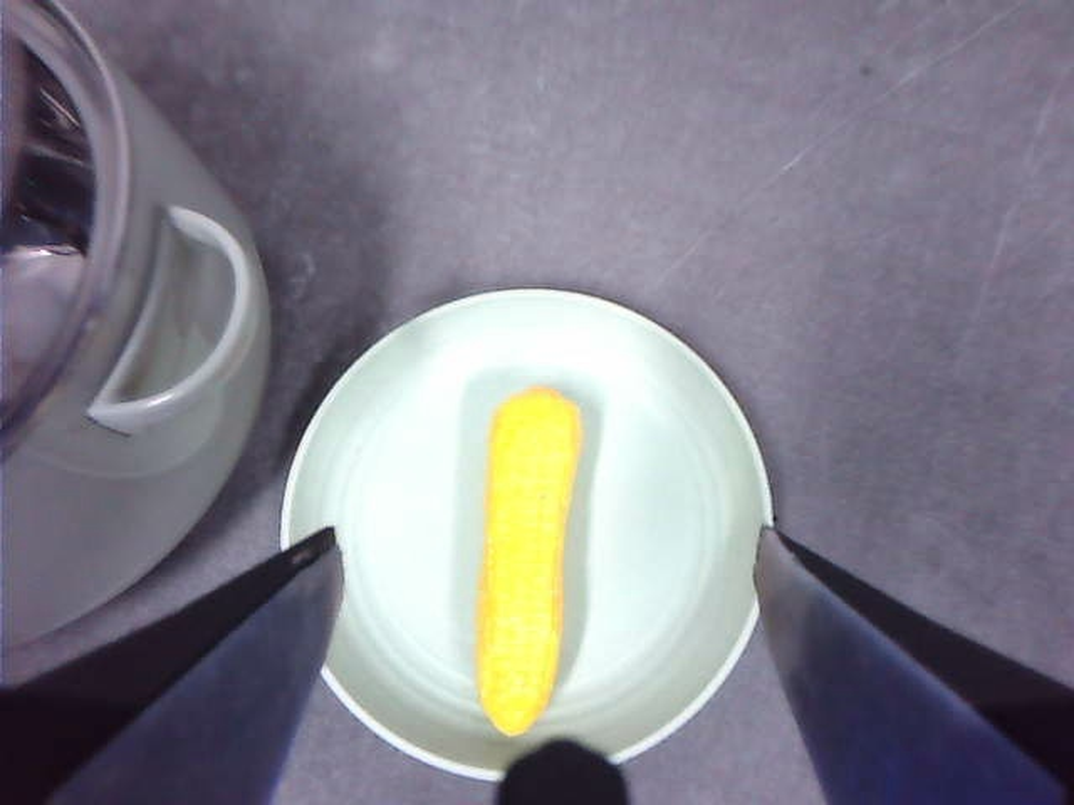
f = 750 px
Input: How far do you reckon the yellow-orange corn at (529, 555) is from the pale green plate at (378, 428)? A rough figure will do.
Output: Straight line: 0.10 m.
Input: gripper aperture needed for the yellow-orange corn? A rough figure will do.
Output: I'd put it at 0.03 m.
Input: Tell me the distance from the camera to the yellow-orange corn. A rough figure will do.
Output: 0.29 m or so.
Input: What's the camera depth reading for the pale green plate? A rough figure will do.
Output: Roughly 0.34 m.
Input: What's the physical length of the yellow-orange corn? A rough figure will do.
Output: I'd say 0.13 m.
